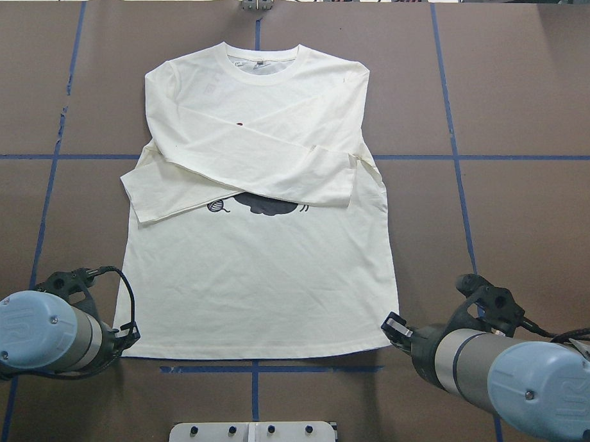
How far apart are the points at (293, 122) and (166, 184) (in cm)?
28.7
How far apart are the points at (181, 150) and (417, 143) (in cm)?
47.6
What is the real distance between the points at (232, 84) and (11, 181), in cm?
48.2
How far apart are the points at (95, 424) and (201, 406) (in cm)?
17.2
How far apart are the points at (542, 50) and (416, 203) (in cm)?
48.6
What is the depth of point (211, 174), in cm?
86.8
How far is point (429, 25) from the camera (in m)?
1.021
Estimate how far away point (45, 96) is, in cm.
94.1
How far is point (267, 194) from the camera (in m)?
0.858
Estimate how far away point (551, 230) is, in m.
0.852
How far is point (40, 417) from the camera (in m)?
0.725
